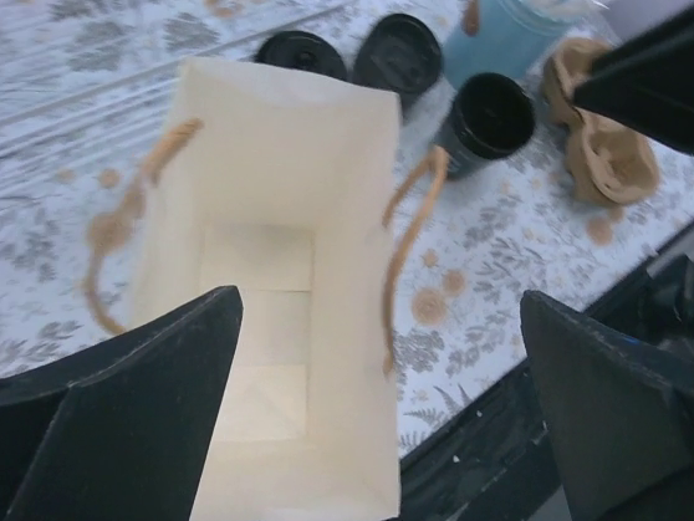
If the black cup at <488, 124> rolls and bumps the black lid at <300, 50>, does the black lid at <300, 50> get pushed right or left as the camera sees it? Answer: left
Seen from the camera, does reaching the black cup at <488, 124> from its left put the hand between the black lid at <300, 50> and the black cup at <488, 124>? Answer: yes
